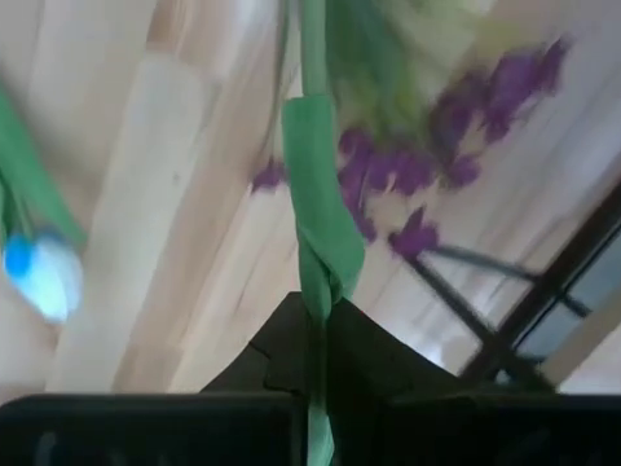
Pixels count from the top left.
**Question:** dist the surface at column 555, row 66 to the surface at column 0, row 378?
**Answer:** Around 40.7 centimeters.

**Question:** Give me the range from the camera to the surface at column 36, row 228.
**Answer:** Around 20.1 centimeters.

**Question:** Tell me the distance from the camera to the surface at column 555, row 66.
**Answer:** Around 26.9 centimeters.

**Question:** does the surface at column 349, row 194 sit further than 35 centimeters away from the lens
Return a boolean.
**Answer:** False

**Question:** Estimate the true distance between the surface at column 102, row 26 and the surface at column 403, row 322.
**Answer:** Around 32.2 centimeters.

**Question:** Straight-line distance, the surface at column 148, row 87 to the surface at column 36, row 228?
**Answer:** Around 9.2 centimeters.

**Question:** Estimate the camera's range to the surface at column 0, row 378.
**Answer:** Around 25.9 centimeters.

**Question:** What's the distance to the surface at column 102, row 26 from the camera position?
**Answer:** Around 18.5 centimeters.

